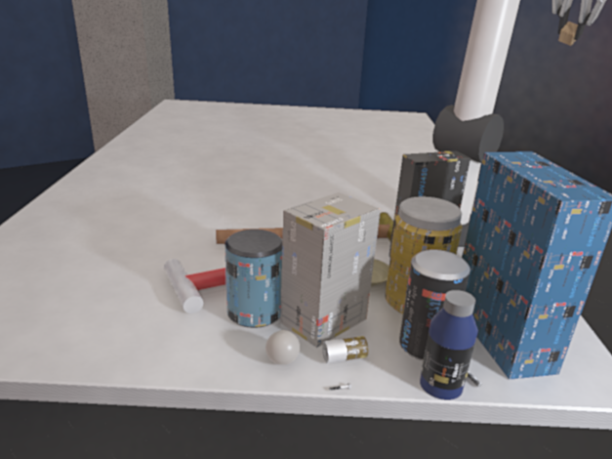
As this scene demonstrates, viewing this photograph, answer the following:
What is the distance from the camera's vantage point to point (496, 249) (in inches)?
24.06

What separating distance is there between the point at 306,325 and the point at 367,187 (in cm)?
57.3

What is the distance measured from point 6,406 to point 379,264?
134.2cm

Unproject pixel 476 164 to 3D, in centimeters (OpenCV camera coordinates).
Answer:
(28.2, -10.7, 85.6)

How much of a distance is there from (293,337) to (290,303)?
0.06 m

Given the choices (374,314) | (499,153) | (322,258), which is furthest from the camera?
(374,314)

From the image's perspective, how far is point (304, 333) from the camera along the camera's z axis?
2.100ft

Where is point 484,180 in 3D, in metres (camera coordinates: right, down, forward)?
(0.219, -0.060, 0.634)

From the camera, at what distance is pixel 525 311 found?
55.6cm

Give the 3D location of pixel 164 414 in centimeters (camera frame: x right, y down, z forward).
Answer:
(-42.6, 55.8, 153.4)

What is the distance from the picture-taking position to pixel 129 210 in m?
0.98

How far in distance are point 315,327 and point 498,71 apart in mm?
491

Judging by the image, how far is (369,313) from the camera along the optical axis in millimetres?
701

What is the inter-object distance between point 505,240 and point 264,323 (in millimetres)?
310

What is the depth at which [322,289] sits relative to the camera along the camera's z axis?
0.59 meters

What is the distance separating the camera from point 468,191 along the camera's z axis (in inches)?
34.40

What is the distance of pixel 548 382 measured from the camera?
59.0 centimetres

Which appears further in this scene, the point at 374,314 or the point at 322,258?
the point at 374,314

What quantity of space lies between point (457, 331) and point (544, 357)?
0.465 feet

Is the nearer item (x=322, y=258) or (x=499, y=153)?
(x=322, y=258)

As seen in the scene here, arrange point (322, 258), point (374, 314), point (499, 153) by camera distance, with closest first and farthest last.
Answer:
1. point (322, 258)
2. point (499, 153)
3. point (374, 314)

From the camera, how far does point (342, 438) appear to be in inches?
58.24
